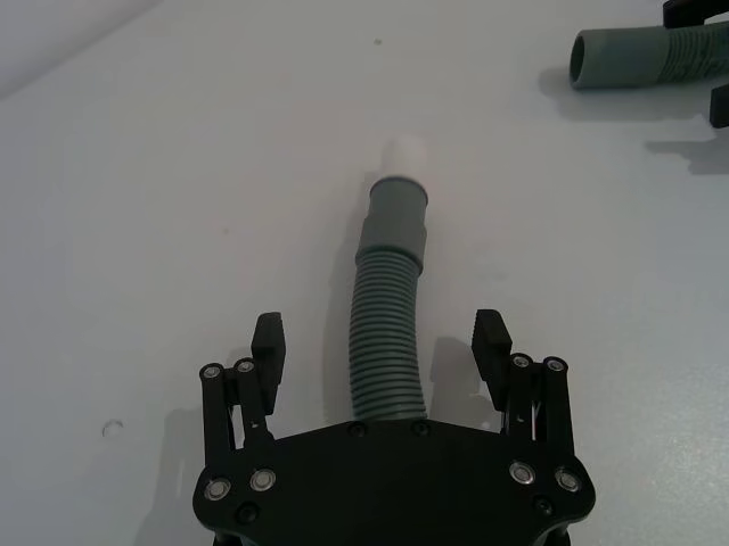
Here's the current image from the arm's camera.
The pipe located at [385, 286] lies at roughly 17.6 cm from the camera.
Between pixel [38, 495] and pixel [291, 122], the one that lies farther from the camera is pixel [291, 122].
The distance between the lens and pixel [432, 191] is 24.7 cm.
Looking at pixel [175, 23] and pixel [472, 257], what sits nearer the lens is pixel [472, 257].
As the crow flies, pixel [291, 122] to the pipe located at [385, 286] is 16.5 cm.
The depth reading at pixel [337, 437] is 11.2 cm.
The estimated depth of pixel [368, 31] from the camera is 33.5 cm.
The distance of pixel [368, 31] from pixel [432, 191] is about 16.6 cm.
